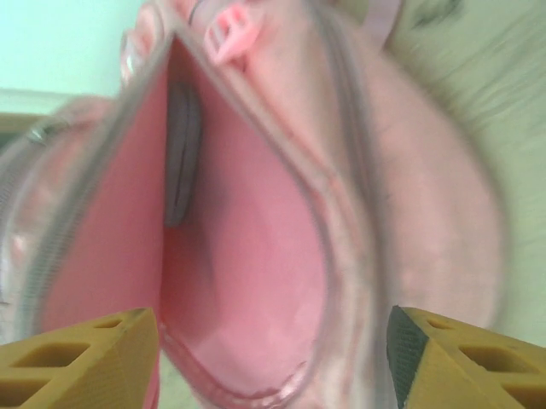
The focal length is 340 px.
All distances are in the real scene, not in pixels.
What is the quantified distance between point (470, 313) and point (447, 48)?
0.145m

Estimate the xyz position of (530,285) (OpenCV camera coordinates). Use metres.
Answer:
(0.131, 0.042, 0.168)

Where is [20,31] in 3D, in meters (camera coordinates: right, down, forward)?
(-0.356, -0.244, 0.475)

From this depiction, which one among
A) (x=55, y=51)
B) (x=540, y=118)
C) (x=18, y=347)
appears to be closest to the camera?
(x=18, y=347)

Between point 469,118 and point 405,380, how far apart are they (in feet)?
0.501

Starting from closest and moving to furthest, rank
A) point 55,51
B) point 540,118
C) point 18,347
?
point 18,347 → point 540,118 → point 55,51

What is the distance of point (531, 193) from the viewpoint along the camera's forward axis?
0.164m

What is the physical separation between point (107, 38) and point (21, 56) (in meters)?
0.130

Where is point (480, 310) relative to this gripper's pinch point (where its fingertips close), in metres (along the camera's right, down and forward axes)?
(0.110, 0.023, 0.082)

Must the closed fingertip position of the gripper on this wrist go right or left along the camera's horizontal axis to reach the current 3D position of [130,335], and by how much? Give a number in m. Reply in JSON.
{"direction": "left", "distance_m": 0.034}

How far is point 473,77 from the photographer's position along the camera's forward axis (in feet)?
0.583

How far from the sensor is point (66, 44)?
0.519m

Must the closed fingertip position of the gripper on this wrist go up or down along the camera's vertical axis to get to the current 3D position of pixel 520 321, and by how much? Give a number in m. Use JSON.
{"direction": "down", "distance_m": 0.028}

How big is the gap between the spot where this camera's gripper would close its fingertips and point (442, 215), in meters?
0.122

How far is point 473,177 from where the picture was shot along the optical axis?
176mm

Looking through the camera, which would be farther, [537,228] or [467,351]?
[537,228]

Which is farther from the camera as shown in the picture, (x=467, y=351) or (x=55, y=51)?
(x=55, y=51)

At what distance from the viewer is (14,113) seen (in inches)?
24.08

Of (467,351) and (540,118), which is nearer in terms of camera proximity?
(467,351)

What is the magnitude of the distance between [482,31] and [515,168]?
0.240 ft

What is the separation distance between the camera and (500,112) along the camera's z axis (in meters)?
0.170

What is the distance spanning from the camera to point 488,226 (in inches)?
6.83

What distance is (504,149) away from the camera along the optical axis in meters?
0.170

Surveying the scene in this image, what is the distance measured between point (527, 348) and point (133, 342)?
87 millimetres

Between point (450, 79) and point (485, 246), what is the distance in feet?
0.307

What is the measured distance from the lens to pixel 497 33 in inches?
6.60

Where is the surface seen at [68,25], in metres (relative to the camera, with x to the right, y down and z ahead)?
(-0.299, -0.261, 0.491)
